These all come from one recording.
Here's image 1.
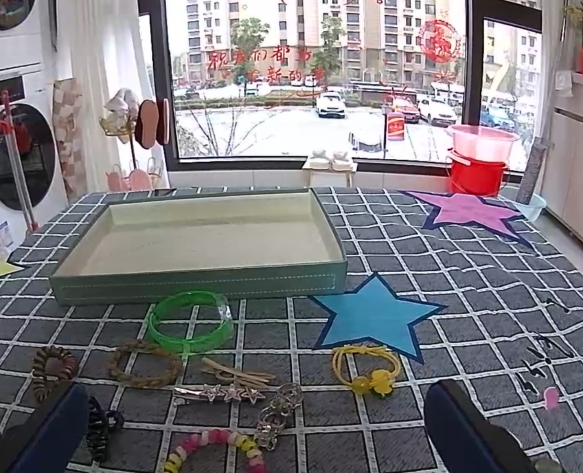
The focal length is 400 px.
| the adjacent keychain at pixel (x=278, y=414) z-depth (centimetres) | 24 |
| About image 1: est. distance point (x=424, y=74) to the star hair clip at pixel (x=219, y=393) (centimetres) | 219 |
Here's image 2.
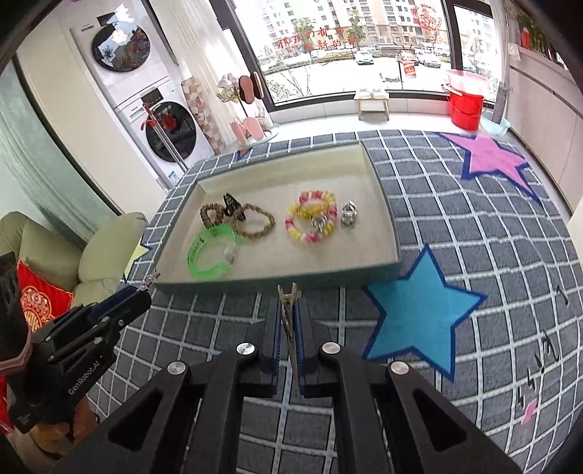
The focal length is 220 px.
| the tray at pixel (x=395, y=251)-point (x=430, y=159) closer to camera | tray at pixel (x=395, y=251) |
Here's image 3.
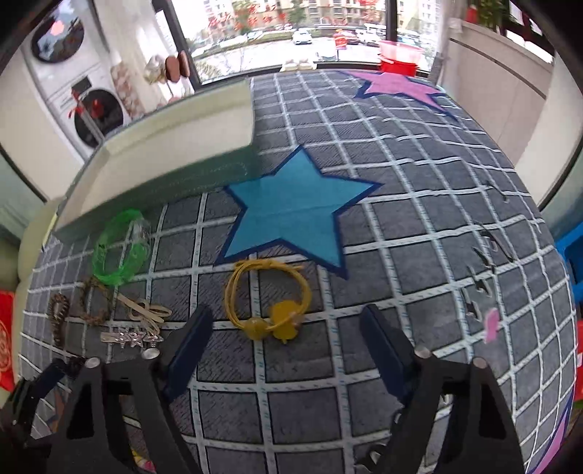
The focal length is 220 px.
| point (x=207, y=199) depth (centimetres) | 18 |
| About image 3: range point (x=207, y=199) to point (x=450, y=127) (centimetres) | 30 |
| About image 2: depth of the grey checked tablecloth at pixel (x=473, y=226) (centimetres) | 19 |
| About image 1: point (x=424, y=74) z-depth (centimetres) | 202 |
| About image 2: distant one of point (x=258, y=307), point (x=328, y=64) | point (x=328, y=64) |
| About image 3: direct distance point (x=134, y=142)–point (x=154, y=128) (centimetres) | 4 |
